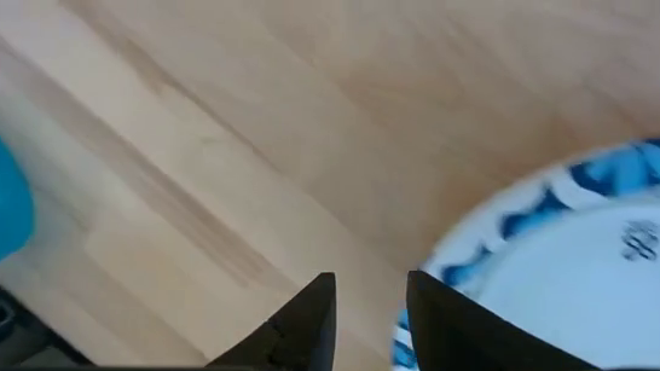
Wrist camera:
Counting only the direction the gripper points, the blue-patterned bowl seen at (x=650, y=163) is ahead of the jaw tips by 0.7 cm.
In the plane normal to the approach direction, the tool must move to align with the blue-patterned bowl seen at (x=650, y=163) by 7.5 cm to the right and 3.3 cm up.
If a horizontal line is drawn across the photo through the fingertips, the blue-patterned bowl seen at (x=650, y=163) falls above it.
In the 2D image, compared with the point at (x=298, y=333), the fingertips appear higher.
